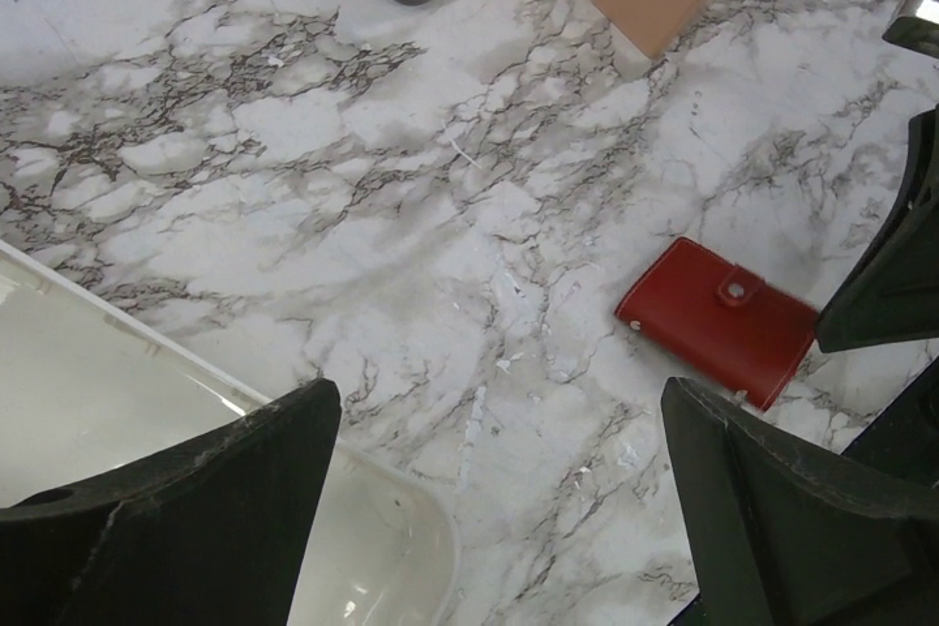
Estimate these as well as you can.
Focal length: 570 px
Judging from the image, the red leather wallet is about ten centimetres long.
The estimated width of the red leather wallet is seven centimetres.
